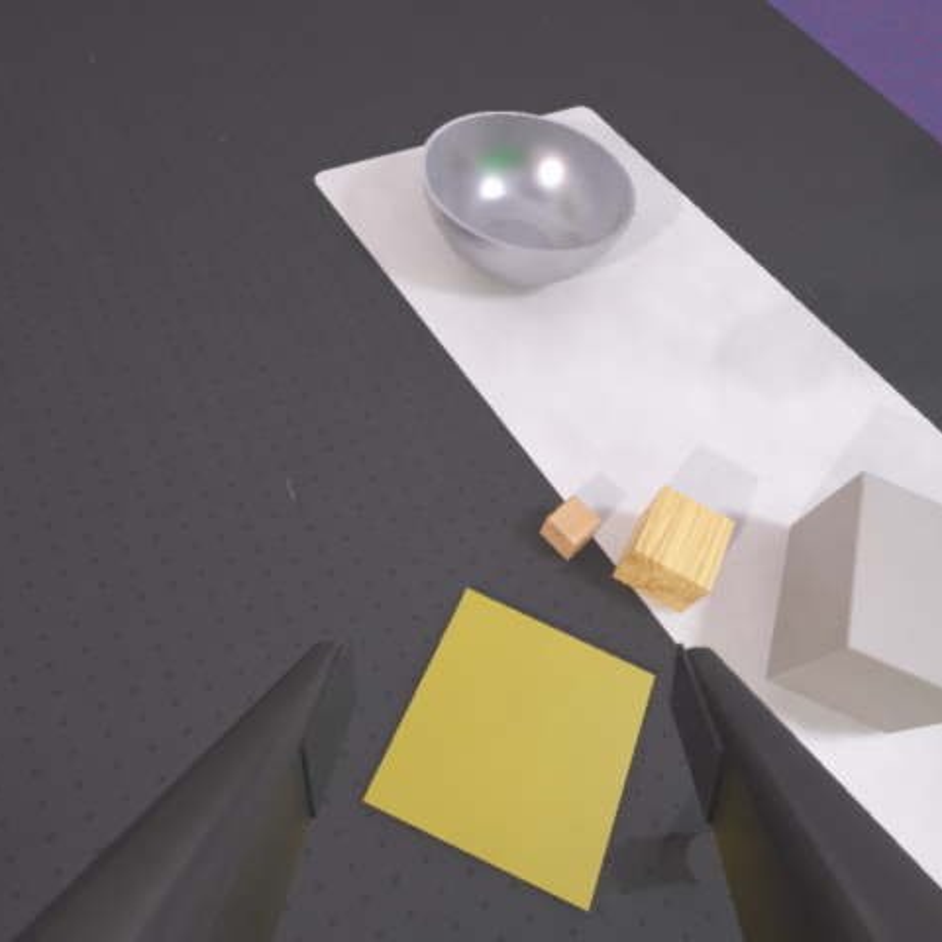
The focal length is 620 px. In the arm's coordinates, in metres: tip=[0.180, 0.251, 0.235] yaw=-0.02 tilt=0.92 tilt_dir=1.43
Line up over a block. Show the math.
Block: pixel (674, 550)
Going straight down, the gripper lands at: (447, 758)
Error right in the picture ≈ 0.097 m
Error up in the picture ≈ 0.089 m
Picture right, in the arm's axes = (cos(yaw), sin(yaw)) = (cos(-0.02), sin(-0.02)) = (1.000, -0.020)
Picture up, in the arm's axes = (-sin(yaw), cos(yaw)) = (0.020, 1.000)
Move = error right * picture right + error up * picture up = 0.097 * (1.000, -0.020) + 0.089 * (0.020, 1.000) = (0.099, 0.087) m
Goal = tip + move = (0.180, 0.251) + (0.099, 0.087) = (0.279, 0.338) m
Length of the move = sqrt(0.099^2 + 0.087^2) = 0.132 m
Lined up already (within 0.02 m)? 0.132 >= 0.02, so no
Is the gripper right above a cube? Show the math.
Cube: pixel (570, 526)
Going straight down, the gripper lands at: (447, 758)
Error right in the picture ≈ 0.051 m
Error up in the picture ≈ 0.103 m
Picture right, in the arm's axes = (cos(yaw), sin(yaw)) = (cos(-0.02), sin(-0.02)) = (1.000, -0.020)
Picture up, in the arm's axes = (-sin(yaw), cos(yaw)) = (0.020, 1.000)
Move = error right * picture right + error up * picture up = 0.051 * (1.000, -0.020) + 0.103 * (0.020, 1.000) = (0.053, 0.102) m
Goal = tip + move = (0.180, 0.251) + (0.053, 0.102) = (0.233, 0.353) m
Length of the move = sqrt(0.053^2 + 0.102^2) = 0.115 m
Lined up (within 0.02 m)? 0.115 >= 0.02, so no
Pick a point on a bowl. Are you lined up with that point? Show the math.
Bowl: pixel (524, 197)
Going straight down, the gripper lands at: (447, 758)
Error right in the picture ≈ 0.027 m
Error up in the picture ≈ 0.362 m
Picture right, in the arm's axes = (cos(yaw), sin(yaw)) = (cos(-0.02), sin(-0.02)) = (1.000, -0.020)
Picture up, in the arm's axes = (-sin(yaw), cos(yaw)) = (0.020, 1.000)
Move = error right * picture right + error up * picture up = 0.027 * (1.000, -0.020) + 0.362 * (0.020, 1.000) = (0.034, 0.361) m
Goal = tip + move = (0.180, 0.251) + (0.034, 0.361) = (0.214, 0.612) m
Length of the move = sqrt(0.034^2 + 0.361^2) = 0.363 m
Lined up (within 0.02 m)? 0.363 >= 0.02, so no
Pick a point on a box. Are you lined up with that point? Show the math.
Box: pixel (888, 609)
Going straight down, the gripper lands at: (447, 758)
Error right in the picture ≈ 0.176 m
Error up in the picture ≈ 0.057 m
Picture right, in the arm's axes = (cos(yaw), sin(yaw)) = (cos(-0.02), sin(-0.02)) = (1.000, -0.020)
Picture up, in the arm's axes = (-sin(yaw), cos(yaw)) = (0.020, 1.000)
Move = error right * picture right + error up * picture up = 0.176 * (1.000, -0.020) + 0.057 * (0.020, 1.000) = (0.177, 0.053) m
Goal = tip + move = (0.180, 0.251) + (0.177, 0.053) = (0.357, 0.304) m
Length of the move = sqrt(0.177^2 + 0.053^2) = 0.185 m
Lined up (within 0.02 m)? 0.185 >= 0.02, so no
